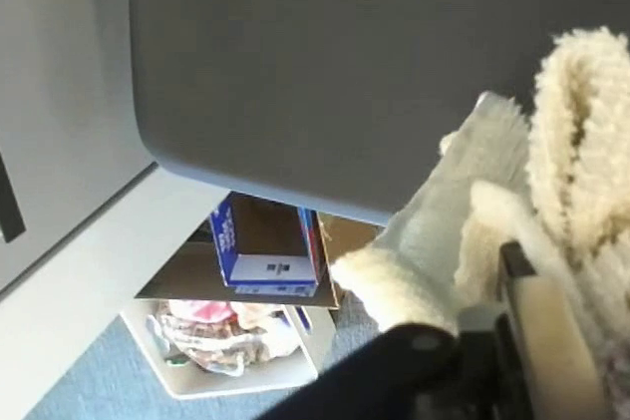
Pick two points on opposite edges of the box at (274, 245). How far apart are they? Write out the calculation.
Physical size ≈ 18.9 cm
Endpoints: (215, 245), (321, 245)
Size in pixels = 321 − 215 = 106 px
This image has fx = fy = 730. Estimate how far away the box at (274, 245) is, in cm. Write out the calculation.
Distance from the camera = focal length × physical size / size in pixels = 730 × 18.9 / 106 = 130.2 cm
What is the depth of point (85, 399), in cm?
204.3
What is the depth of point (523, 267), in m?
0.147
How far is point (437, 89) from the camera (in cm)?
51.9
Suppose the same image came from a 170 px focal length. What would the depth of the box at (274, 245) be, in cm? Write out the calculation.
Distance from the camera = focal length × physical size / size in pixels = 170 × 18.9 / 106 = 30.3 cm
